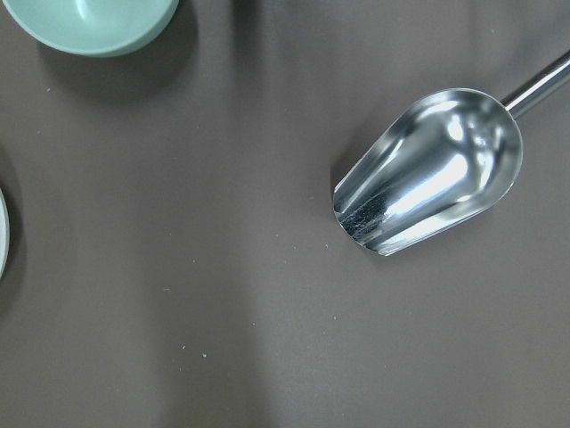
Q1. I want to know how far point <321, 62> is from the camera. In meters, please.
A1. 0.343 meters

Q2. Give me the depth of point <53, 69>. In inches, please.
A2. 13.6 inches

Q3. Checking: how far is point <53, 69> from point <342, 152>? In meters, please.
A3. 0.253 meters

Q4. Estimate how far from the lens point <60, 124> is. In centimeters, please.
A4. 34.8 centimeters

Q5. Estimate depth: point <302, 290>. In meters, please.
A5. 0.354 meters

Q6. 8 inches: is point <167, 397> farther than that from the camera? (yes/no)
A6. yes

